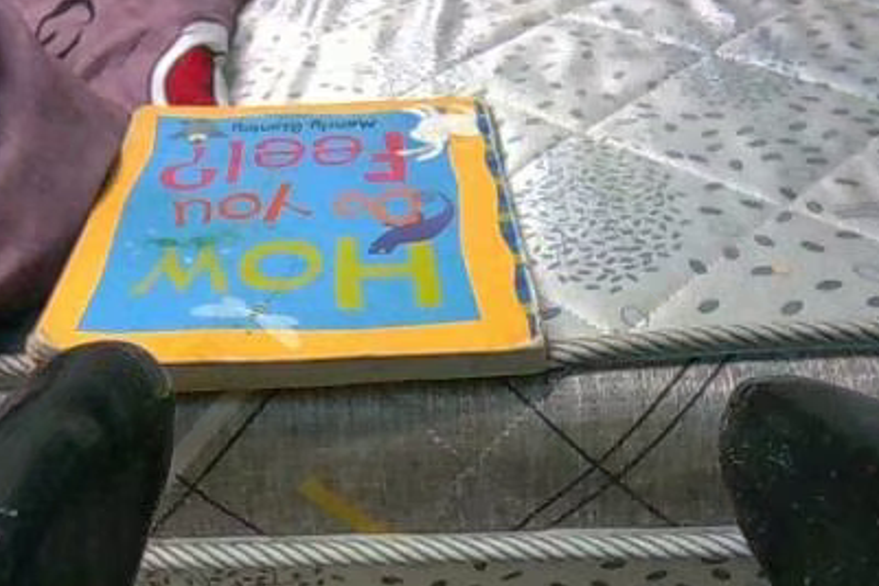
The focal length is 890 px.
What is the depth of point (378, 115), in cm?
40.8
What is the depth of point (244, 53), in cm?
50.7
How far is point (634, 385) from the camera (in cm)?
28.7
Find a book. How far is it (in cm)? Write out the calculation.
Location: (294, 244)
Edges: (72, 252), (517, 238)
Span in the image = √((517 - 72)² + (252 - 238)²) = 445 px
Real span ≈ 16.3 cm
Distance = focal length · real span / span in the image = 890 · 16.3 / 445 = 32.6 cm
